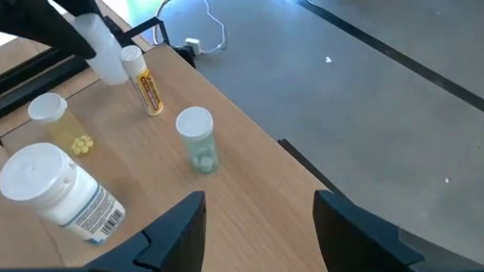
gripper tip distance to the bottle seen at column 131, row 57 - 19 centimeters
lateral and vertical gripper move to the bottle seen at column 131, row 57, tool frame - 9 centimeters left / 4 centimeters up
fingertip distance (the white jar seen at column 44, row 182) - 14 centimeters
